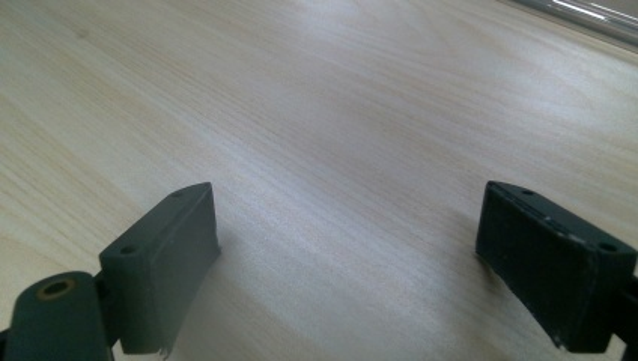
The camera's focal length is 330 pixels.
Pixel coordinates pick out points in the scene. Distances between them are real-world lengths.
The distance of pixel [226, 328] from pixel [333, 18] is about 13.7 cm.
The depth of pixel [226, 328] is 9.1 cm.
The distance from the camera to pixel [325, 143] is 12.0 cm.
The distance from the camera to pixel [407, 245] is 10.2 cm.
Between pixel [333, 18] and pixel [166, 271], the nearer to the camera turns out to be pixel [166, 271].
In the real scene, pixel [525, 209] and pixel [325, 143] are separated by 6.8 cm, point to point.
